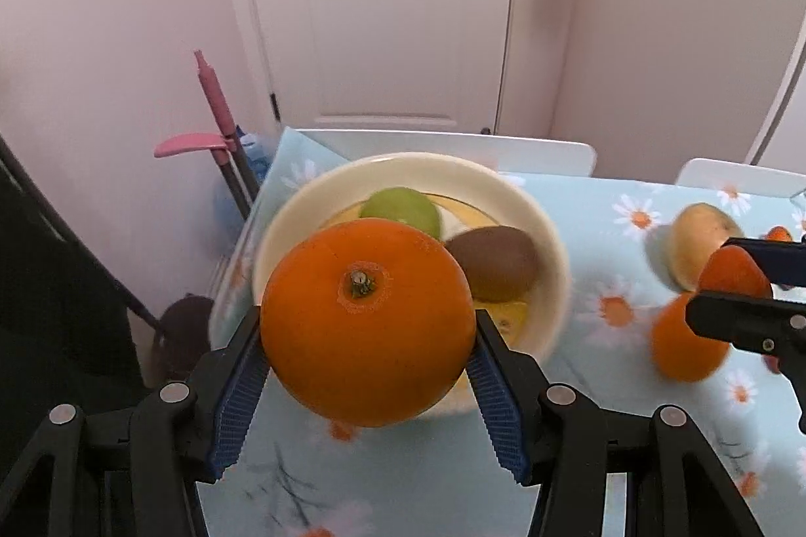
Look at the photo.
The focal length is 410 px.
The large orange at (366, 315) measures 2 in across.
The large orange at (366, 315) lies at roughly 3 in from the camera.
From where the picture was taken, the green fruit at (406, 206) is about 10 in away.
